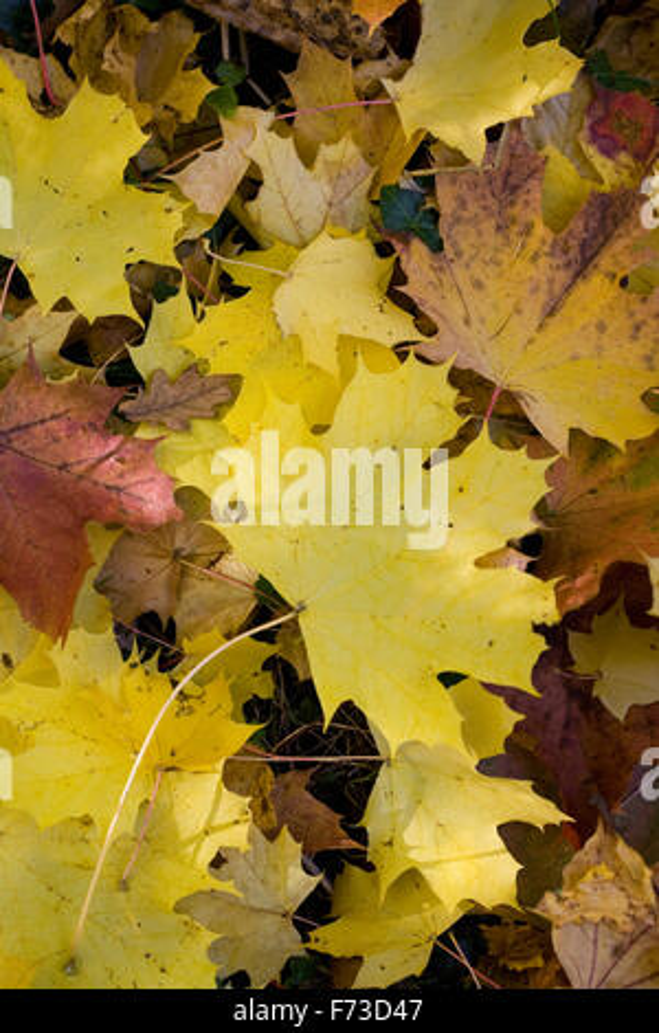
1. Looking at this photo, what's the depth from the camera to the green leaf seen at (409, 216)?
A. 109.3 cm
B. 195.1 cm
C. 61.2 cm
C.
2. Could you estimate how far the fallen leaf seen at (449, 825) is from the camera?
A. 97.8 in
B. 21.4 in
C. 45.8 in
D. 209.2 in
B.
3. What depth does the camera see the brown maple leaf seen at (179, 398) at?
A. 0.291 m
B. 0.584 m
B.
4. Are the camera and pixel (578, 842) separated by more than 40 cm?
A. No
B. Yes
B.
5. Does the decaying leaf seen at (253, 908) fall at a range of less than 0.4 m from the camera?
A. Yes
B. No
B.
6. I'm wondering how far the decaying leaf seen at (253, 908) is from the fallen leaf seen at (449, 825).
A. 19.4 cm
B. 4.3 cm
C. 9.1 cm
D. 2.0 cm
C.
